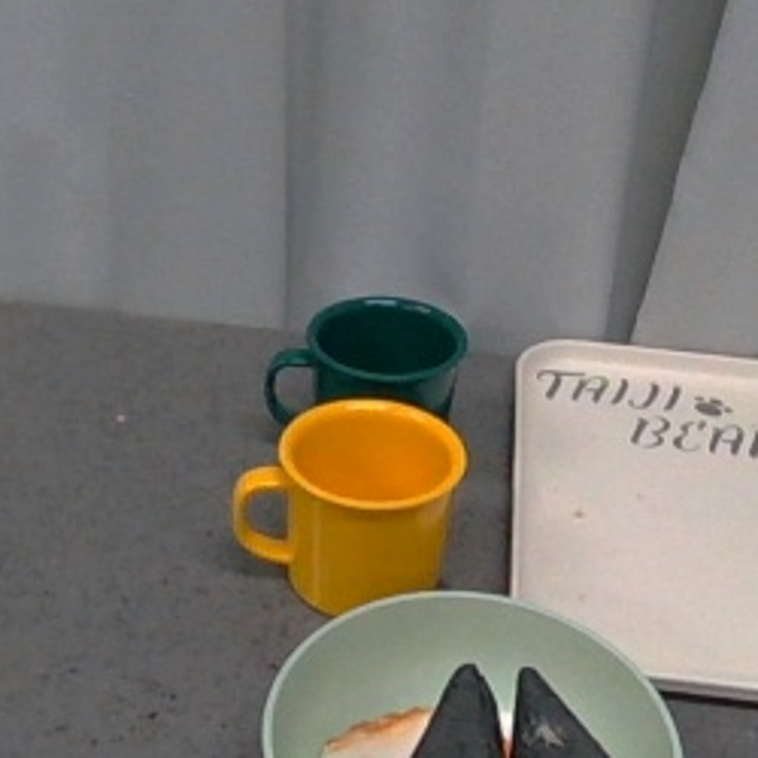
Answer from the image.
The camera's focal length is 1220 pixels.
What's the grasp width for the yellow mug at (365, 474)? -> Close to 8.8 cm.
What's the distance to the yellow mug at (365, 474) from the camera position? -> Roughly 53.2 cm from the viewpoint.
